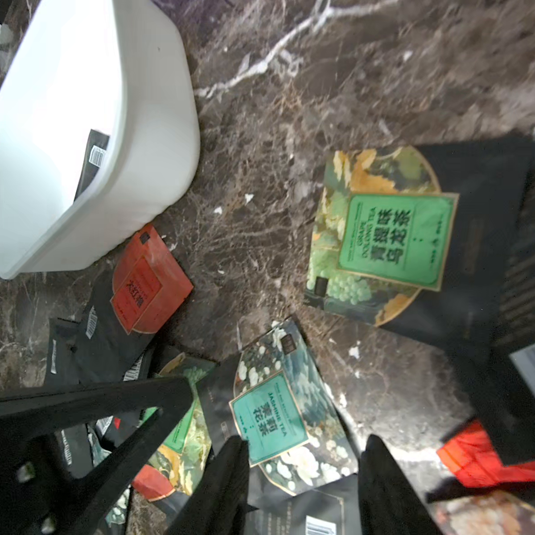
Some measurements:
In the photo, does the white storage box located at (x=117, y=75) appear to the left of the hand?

yes

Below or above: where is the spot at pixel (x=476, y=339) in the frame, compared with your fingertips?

above

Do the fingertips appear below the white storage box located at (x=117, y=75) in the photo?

yes

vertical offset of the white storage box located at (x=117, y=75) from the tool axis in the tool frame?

10.5 cm up

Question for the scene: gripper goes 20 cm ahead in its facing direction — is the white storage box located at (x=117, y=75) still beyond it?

no

